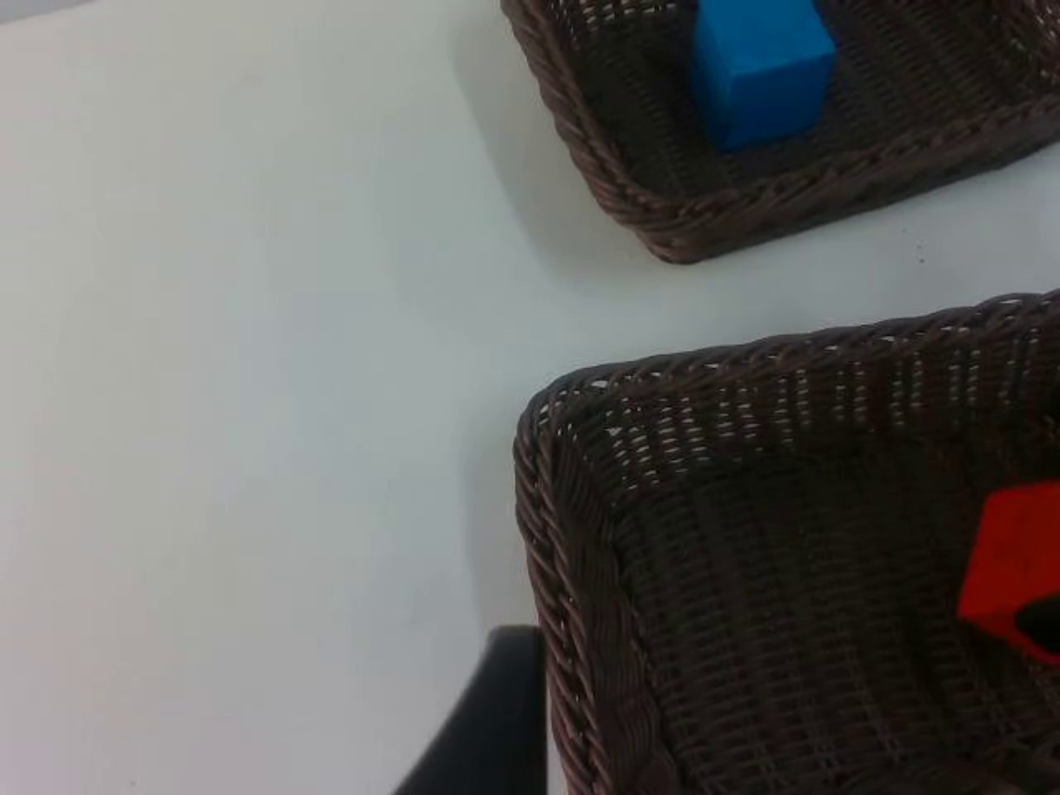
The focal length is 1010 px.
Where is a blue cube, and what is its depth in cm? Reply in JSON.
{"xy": [762, 68], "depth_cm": 45.4}
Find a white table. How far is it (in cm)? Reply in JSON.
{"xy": [250, 366], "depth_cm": 47.1}
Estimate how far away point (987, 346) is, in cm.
40.1
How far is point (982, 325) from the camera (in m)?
0.40
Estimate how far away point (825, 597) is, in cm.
40.1
